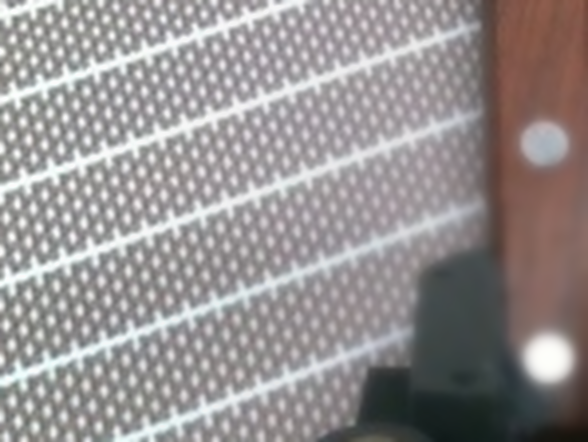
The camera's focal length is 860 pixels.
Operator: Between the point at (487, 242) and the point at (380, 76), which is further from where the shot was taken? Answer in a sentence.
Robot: The point at (380, 76) is further away.
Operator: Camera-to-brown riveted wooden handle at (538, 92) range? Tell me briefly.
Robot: 96 millimeters or so.
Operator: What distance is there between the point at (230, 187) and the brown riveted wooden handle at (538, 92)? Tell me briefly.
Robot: Just about 45 millimeters.
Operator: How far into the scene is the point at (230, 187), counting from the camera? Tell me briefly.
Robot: 121 millimeters or so.
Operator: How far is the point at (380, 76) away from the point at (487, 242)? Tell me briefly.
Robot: ~34 millimeters
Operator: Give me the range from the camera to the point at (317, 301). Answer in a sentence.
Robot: I'd say 114 millimeters.
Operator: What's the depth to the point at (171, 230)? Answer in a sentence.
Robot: That's 121 millimeters.
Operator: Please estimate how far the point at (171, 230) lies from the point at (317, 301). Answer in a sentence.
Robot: They're about 22 millimeters apart.
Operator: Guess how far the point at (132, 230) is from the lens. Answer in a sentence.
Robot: The point at (132, 230) sits about 121 millimeters away.
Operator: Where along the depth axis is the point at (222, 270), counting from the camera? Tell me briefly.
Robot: About 118 millimeters.
